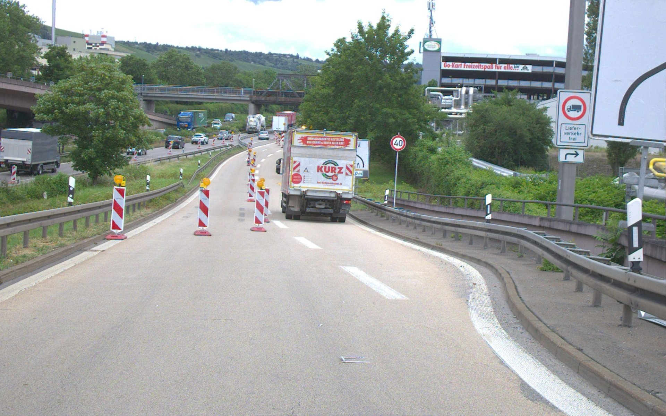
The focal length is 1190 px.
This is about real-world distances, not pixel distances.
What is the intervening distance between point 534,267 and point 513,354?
1049 cm

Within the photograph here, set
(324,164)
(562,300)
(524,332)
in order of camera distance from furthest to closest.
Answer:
(324,164), (562,300), (524,332)

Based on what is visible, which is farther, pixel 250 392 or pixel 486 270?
pixel 486 270

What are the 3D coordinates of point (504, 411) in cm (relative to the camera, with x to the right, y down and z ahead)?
(121, 144, 829)

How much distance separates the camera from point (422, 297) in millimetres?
16307

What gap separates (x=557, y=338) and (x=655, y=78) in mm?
2876

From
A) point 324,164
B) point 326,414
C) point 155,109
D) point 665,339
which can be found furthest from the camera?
point 155,109

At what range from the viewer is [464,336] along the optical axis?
1237 cm

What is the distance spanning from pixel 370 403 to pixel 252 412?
0.92 meters

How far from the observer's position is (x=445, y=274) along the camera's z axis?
20624 mm

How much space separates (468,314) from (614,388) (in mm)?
5566

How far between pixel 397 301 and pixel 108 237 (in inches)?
504

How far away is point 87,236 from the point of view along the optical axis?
83.4ft

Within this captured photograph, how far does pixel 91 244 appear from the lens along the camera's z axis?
2434cm

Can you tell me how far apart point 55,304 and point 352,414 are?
7112mm

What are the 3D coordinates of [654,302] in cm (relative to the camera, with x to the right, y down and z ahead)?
(275, 84, 1012)

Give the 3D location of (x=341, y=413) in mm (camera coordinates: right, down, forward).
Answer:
(70, 1398, 7985)

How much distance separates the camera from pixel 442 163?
76.6m

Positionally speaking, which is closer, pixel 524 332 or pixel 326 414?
pixel 326 414

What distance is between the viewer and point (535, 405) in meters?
8.57

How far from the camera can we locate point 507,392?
9.06 metres

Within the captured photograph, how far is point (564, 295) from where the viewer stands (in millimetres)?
15945

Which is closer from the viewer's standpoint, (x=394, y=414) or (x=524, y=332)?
(x=394, y=414)
